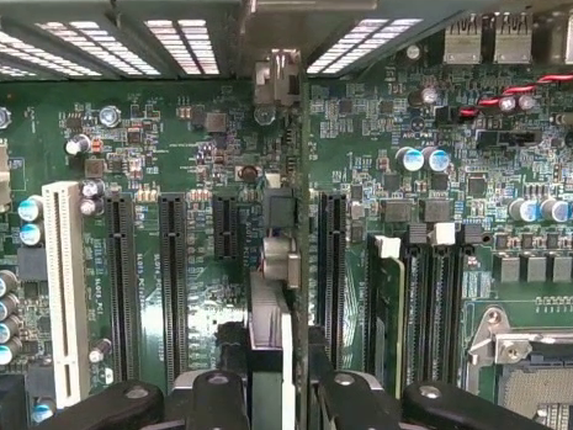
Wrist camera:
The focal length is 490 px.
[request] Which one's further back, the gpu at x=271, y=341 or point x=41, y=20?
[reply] the gpu at x=271, y=341
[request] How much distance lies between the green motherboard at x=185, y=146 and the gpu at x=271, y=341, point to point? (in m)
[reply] 0.09 meters
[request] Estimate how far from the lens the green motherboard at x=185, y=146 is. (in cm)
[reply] 18 centimeters
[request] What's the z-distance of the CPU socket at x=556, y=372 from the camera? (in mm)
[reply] 211 millimeters
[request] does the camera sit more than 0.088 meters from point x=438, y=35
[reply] yes
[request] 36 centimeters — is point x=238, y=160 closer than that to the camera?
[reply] yes
